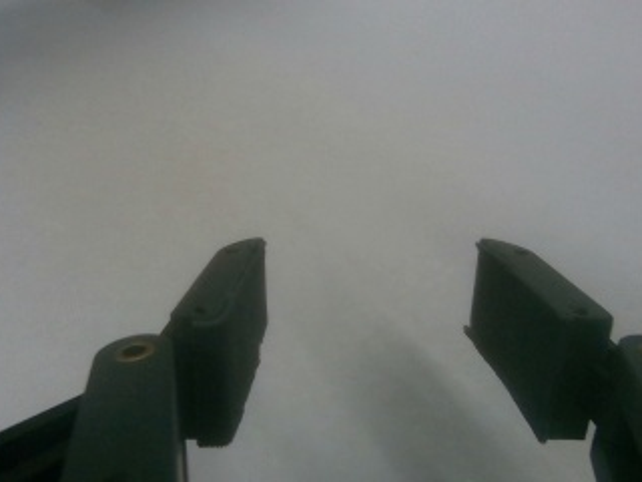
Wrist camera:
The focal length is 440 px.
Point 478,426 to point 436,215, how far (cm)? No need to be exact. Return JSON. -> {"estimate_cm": 8}
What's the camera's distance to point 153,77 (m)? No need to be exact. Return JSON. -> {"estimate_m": 0.25}
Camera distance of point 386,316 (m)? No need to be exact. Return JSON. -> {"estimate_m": 0.15}
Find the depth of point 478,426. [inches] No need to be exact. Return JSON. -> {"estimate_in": 5}
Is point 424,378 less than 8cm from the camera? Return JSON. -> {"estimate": false}
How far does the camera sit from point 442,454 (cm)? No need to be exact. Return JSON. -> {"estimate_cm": 13}
